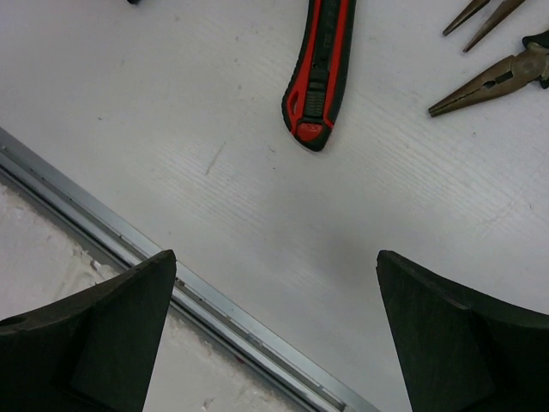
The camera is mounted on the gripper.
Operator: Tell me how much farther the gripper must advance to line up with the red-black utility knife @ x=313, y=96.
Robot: 124 mm.
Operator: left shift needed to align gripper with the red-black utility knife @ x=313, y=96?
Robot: Nope.
